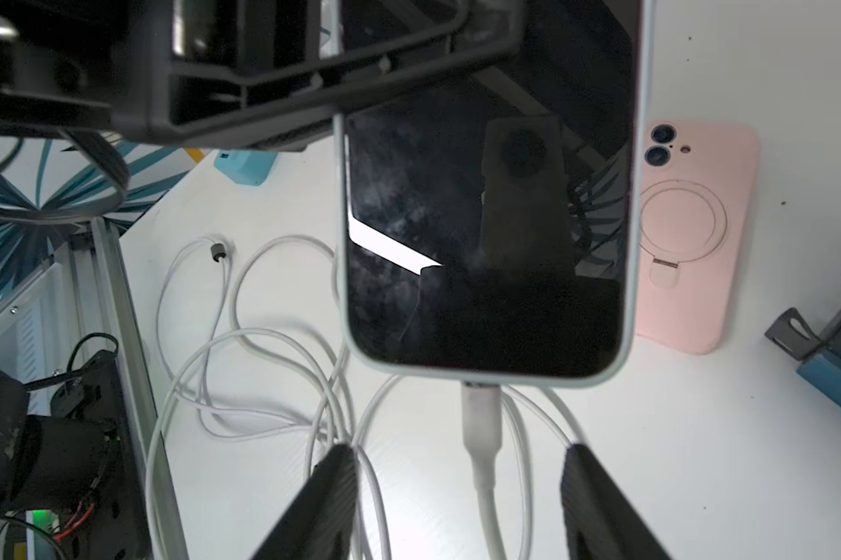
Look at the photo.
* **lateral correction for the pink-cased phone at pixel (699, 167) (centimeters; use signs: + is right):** 16.6
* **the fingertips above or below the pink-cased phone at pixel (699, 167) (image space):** below
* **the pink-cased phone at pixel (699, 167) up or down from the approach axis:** down
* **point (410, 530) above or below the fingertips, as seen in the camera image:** below
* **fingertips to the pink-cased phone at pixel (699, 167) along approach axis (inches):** 8.9
